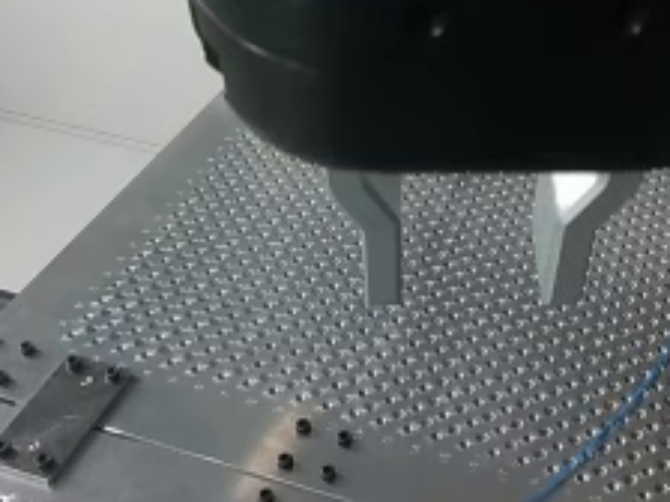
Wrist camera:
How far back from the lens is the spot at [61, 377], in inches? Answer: 25.5 inches
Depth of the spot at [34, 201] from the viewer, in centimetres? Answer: 198.0 centimetres
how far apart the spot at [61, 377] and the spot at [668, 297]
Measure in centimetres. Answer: 47.0 centimetres
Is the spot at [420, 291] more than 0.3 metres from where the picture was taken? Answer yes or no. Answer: yes
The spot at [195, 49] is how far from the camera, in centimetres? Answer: 189.2 centimetres
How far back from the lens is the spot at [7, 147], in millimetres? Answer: 2128 millimetres
